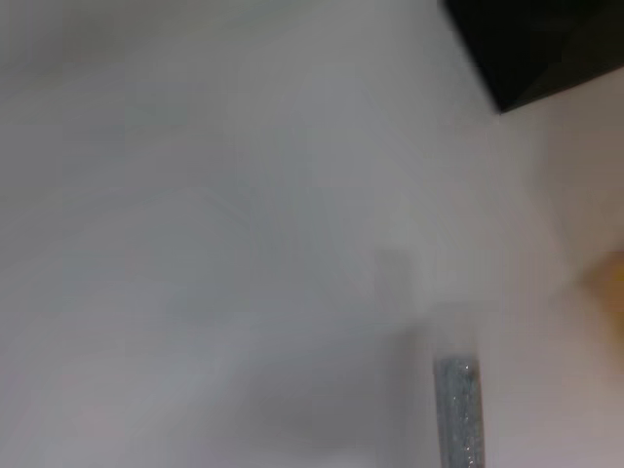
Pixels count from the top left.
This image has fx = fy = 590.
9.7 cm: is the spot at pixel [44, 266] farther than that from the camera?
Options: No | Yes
Yes
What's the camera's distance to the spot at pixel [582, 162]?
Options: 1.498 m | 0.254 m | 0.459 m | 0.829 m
0.254 m
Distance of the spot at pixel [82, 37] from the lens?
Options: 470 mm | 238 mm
238 mm
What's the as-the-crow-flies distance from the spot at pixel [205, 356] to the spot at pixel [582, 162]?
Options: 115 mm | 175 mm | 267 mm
175 mm
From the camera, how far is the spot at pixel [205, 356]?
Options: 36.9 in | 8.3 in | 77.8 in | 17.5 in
8.3 in
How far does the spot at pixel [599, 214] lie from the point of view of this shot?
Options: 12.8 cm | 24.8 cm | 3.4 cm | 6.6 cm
24.8 cm
